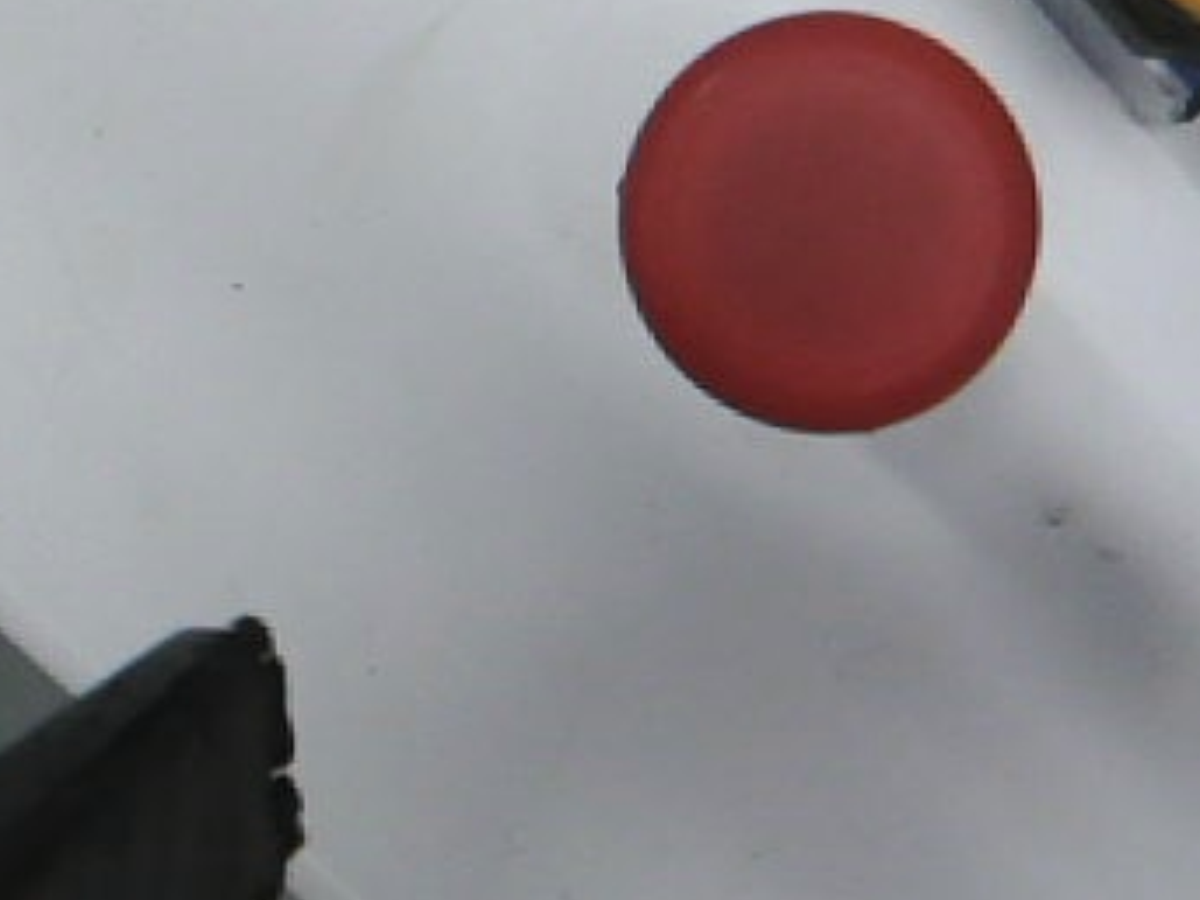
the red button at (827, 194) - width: 37 millimeters
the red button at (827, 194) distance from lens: 154 millimeters
